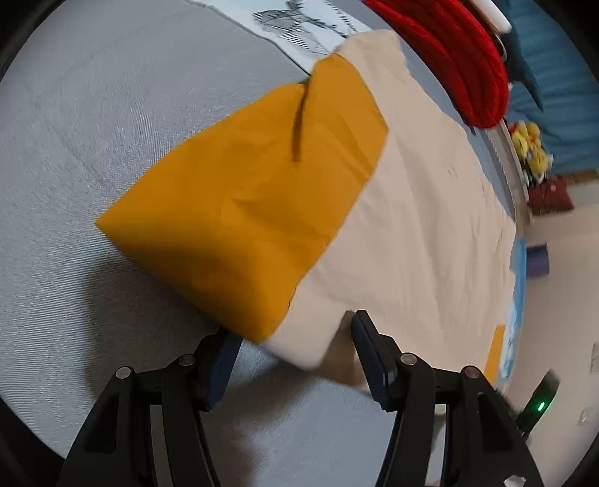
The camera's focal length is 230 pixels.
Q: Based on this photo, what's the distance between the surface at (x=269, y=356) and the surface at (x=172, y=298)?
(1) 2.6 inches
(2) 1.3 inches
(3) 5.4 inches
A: (1)
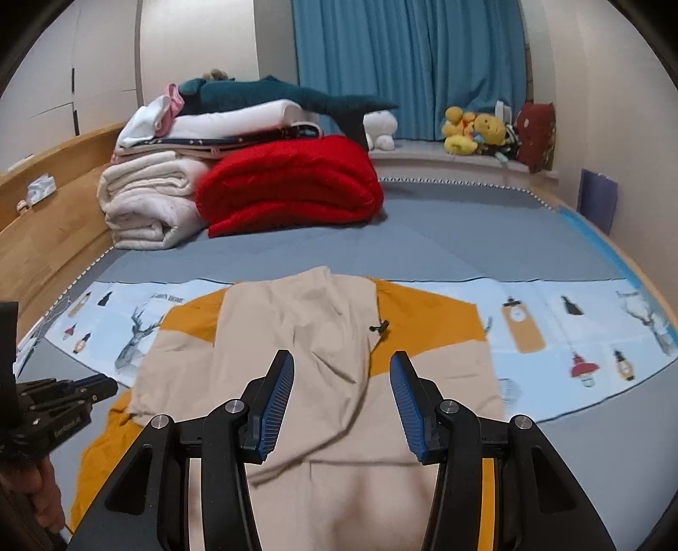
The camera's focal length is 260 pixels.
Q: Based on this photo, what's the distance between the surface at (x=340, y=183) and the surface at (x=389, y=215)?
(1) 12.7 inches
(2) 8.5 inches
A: (2)
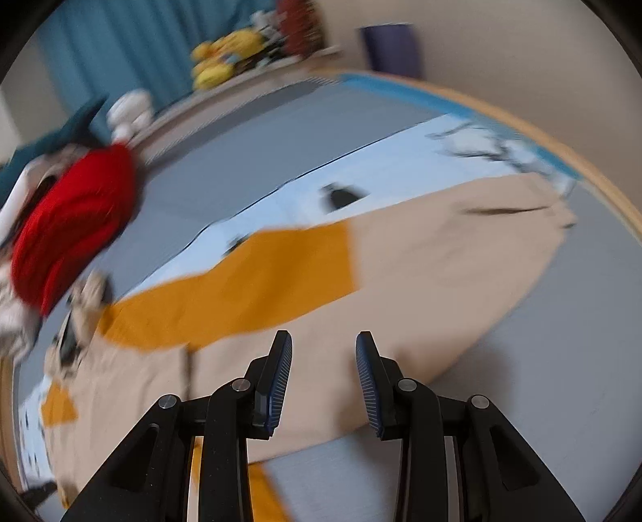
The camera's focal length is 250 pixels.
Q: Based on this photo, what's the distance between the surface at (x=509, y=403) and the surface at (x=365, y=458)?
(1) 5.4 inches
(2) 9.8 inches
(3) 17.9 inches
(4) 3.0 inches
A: (1)
